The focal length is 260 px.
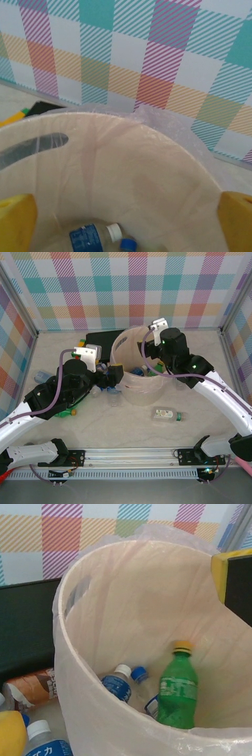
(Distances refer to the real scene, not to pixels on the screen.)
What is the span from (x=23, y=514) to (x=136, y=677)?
40.8cm

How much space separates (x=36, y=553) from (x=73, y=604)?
1.345ft

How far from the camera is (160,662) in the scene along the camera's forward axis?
1.648ft

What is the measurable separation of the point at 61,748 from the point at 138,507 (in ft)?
1.813

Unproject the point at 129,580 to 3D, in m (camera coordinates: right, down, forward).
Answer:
(0.006, -0.069, 0.367)

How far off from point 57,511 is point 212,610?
1.342 ft

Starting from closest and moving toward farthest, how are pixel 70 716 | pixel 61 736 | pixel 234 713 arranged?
pixel 70 716 < pixel 234 713 < pixel 61 736

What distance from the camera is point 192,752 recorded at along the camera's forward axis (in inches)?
6.58

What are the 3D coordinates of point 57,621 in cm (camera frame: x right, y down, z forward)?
(-5.5, -0.7, 21.9)

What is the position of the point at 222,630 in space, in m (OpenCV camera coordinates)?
(0.148, 0.000, 0.389)

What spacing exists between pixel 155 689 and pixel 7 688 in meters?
0.253

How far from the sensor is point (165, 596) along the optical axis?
1.325ft

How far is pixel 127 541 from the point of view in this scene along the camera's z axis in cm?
32.0

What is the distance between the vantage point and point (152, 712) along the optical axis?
459 millimetres

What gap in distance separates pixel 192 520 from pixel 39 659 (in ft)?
1.886

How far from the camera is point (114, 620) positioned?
411mm

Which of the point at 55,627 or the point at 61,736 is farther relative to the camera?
the point at 61,736

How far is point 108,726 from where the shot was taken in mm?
181

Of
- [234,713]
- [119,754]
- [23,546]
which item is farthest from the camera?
[23,546]

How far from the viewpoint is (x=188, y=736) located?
0.170 meters

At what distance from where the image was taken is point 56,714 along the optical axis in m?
0.464

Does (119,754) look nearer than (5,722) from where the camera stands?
No

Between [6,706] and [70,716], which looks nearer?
[70,716]
